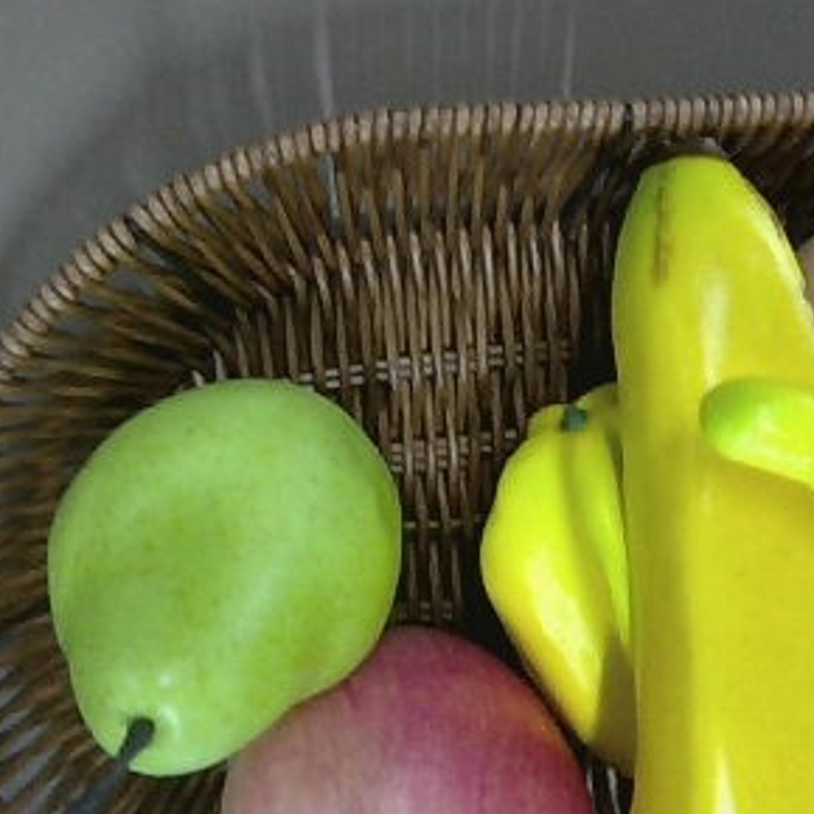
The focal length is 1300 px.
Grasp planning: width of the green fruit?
7.6 cm

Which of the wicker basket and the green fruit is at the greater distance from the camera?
the wicker basket

